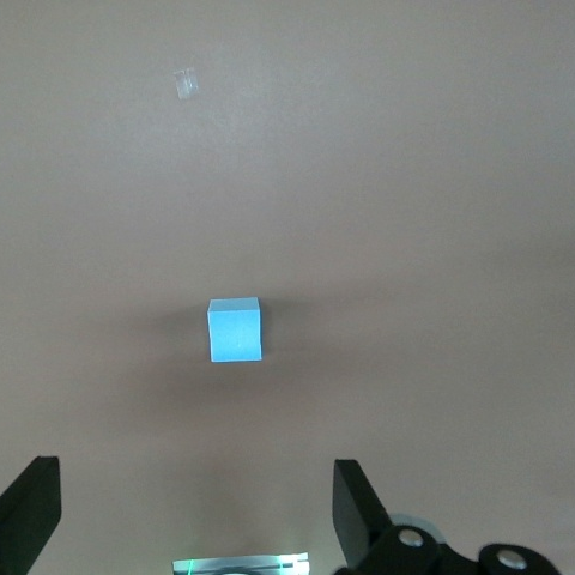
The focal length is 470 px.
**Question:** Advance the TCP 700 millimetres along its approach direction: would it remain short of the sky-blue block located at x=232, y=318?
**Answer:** No

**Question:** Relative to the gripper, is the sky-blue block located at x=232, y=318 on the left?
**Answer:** No

